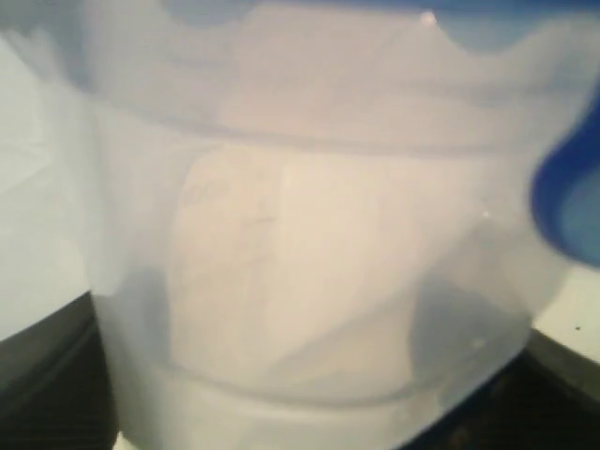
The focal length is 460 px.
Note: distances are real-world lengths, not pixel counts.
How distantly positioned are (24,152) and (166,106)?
293 millimetres

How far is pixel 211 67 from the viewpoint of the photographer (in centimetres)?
31.2

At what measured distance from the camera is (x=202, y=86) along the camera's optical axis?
31.2 centimetres

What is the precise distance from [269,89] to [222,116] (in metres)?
0.037

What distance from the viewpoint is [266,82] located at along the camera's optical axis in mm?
314

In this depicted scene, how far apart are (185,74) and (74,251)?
10.98 inches

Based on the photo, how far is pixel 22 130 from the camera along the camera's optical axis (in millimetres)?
524

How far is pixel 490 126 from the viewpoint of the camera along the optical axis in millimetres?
311

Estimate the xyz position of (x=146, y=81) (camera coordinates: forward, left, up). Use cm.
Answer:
(31.1, 10.2, 8.2)

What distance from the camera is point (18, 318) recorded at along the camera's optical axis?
0.419m

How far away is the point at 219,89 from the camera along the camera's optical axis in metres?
0.313

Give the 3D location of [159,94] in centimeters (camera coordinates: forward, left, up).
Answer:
(31.1, 9.3, 7.4)

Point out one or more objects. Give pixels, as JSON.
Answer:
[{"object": "container", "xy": [301, 262]}]

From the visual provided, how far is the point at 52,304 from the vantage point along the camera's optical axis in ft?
1.466
